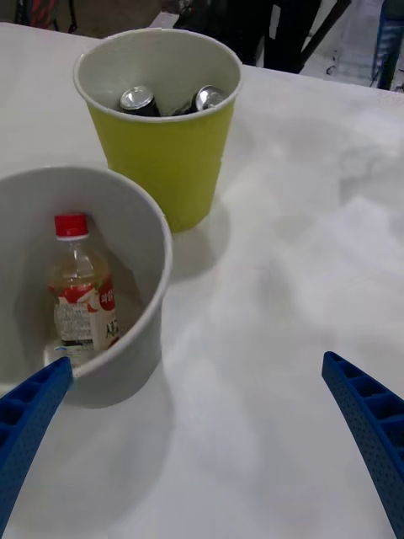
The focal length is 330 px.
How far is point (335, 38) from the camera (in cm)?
229.9
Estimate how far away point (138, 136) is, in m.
0.372
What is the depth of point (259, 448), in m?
0.394
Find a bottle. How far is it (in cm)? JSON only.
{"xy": [80, 286], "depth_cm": 33.2}
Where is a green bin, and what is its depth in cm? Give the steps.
Pixel: (167, 142)
Edges: (87, 108), (224, 142)
Apparent size = sqrt((224 - 87)^2 + (142 - 108)^2) = 141 px
True size ≈ 17.4 cm
Distance = focal length * true size / apparent size = 330 * 17.4 / 141 = 40.7 cm
